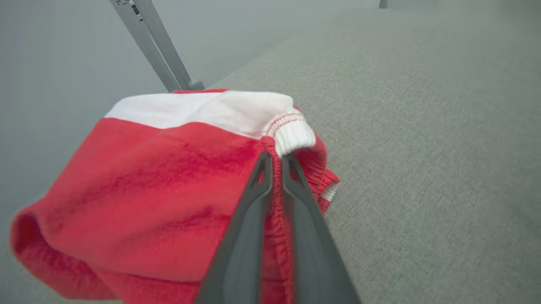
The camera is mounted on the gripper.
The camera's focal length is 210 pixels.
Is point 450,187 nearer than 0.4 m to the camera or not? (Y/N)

Y

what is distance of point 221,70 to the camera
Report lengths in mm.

668 mm

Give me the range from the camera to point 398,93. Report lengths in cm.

26 cm

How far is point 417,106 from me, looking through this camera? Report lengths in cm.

24 cm

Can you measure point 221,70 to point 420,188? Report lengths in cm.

63 cm

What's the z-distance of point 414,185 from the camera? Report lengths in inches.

7 in

